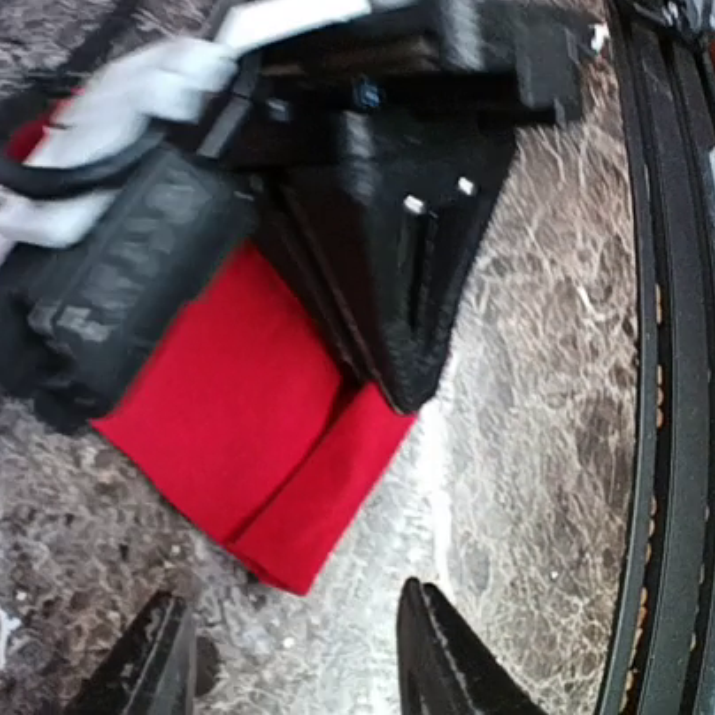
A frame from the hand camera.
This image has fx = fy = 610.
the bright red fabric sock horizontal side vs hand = Left
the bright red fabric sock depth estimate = 16.2 centimetres
